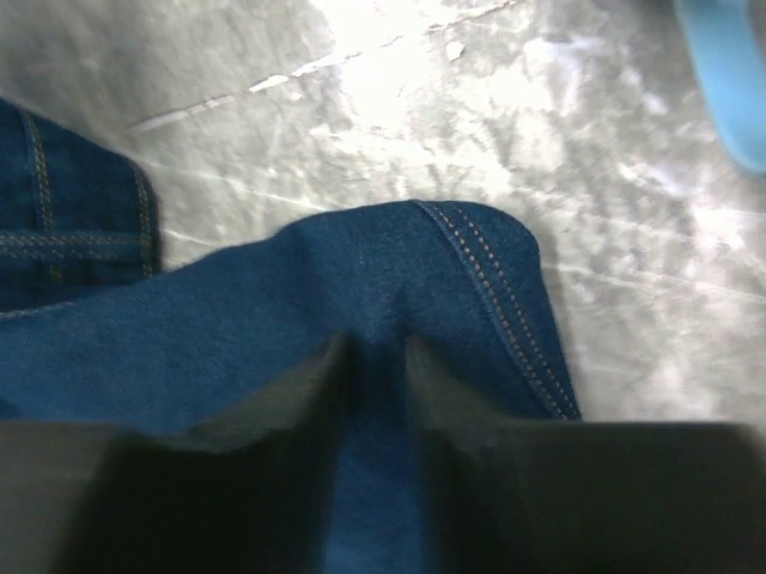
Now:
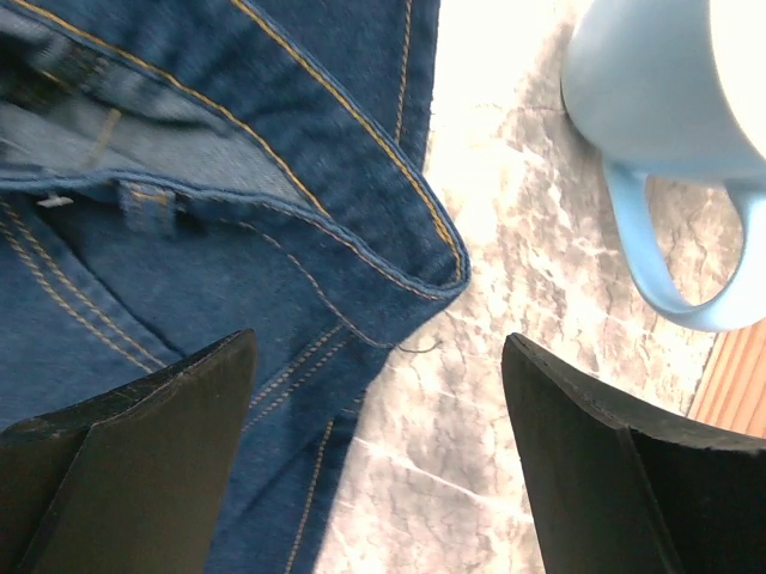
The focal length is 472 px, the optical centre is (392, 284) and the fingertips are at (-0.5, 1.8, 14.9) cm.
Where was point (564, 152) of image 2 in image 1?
[629, 19]
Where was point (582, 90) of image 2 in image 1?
out of view
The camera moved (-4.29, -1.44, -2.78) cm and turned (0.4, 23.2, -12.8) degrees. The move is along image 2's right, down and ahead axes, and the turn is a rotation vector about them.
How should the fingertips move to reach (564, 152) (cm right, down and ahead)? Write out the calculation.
In image 1: (629, 19)
Lens distortion: small
Without the rotation = (629, 19) rotated by (-0.4, -23.2, 12.8) degrees = (466, 87)
Parallax in x = 466 - 564 = -98 px
Pixels from centre = 466 - 392 = 74 px
Depth = (focal length * move right - pixels from centre * move ahead) / parallax = (472 * (-4.29) - 74 * (-2.78)) / (-98) = (-2024.88 - (-205.72)) / (-98) = -1819.16 / (-98) = 18.6 cm
Right of the camera = (x - centre x) * depth / focal length = (564 - 392) * 18.6 / 472 = 6.8 cm
Down from the camera = (y - centre y) * depth / focal length = (152 - 284) * 18.6 / 472 = -5.2 cm
Offset = (right, down, depth) - fingertips = (6.8, -5.2, 18.6) - (-0.5, 1.8, 14.9) = (7.3, -7.0, 3.7) cm
Is that point where the fingertips would close? no
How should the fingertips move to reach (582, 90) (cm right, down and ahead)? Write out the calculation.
In image 1: out of view, so can't triangulate
Depth by eye: about 15.3 cm
Right of the camera = (x - centre x) * depth / focal length = (582 - 392) * 15.3 / 472 = 6.2 cm
Down from the camera = (y - centre y) * depth / focal length = (90 - 284) * 15.3 / 472 = -6.3 cm
Offset = (right, down, depth) - fingertips = (6.2, -6.3, 15.3) - (-0.5, 1.8, 14.9) = (6.7, -8.1, 0.4) cm
Is that point where the fingertips would close? no
